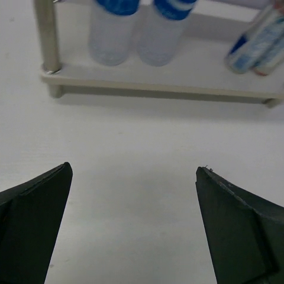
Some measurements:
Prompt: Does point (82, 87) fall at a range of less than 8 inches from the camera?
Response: no

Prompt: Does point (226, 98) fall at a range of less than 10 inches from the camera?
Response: no

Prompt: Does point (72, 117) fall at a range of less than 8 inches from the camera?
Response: no

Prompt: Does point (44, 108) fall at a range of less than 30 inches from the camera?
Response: yes

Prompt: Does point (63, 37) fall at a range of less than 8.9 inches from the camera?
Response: no

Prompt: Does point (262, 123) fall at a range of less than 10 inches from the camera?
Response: no

